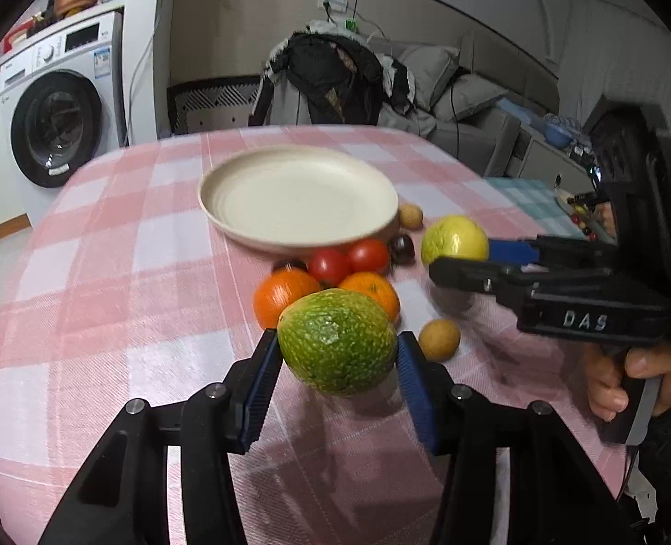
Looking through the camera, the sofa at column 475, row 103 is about 48.0 in away.
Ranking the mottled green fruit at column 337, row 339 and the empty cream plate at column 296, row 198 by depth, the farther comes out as the empty cream plate.
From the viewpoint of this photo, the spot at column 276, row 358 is 4.2 in away.
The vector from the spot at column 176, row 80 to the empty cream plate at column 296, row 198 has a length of 58.0 in.
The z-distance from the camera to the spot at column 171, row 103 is 43.1 in.
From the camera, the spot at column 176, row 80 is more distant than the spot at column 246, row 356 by 36.1 in.
